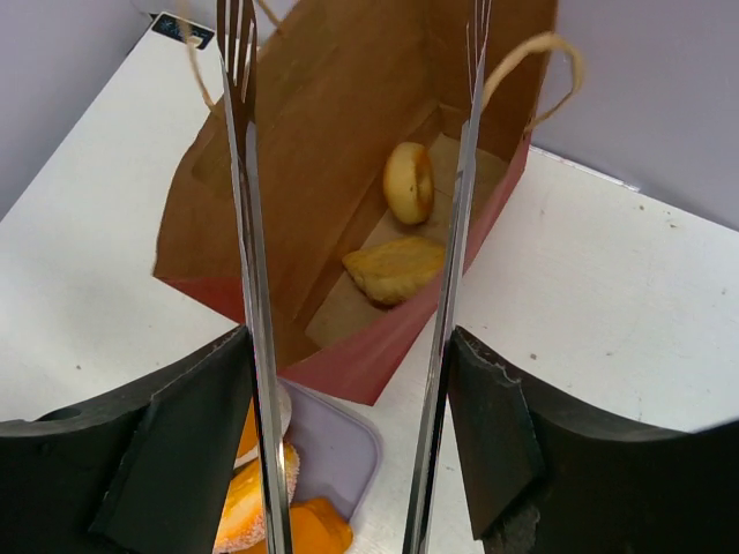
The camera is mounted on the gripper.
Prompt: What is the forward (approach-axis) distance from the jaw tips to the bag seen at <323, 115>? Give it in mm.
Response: 243 mm.

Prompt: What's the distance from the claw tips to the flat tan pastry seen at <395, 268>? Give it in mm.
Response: 314 mm.

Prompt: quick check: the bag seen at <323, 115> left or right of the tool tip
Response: Left.

